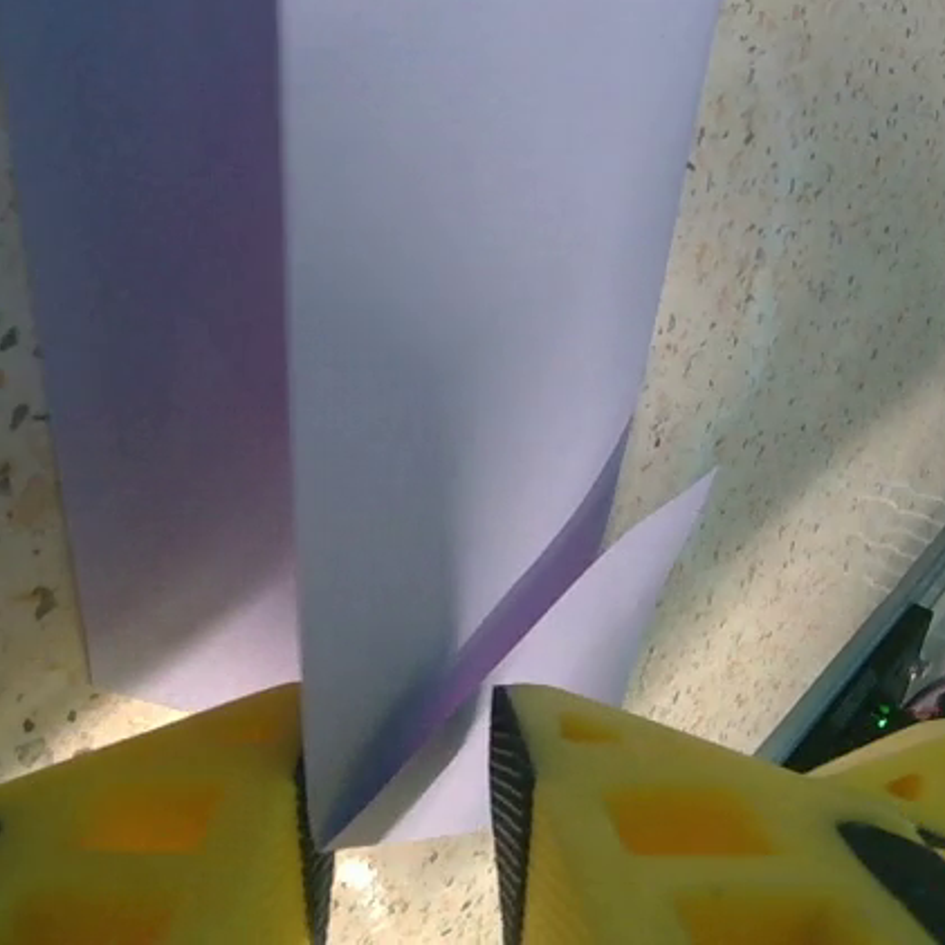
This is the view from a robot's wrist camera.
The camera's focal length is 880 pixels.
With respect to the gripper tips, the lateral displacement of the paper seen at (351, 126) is 7 mm to the left.
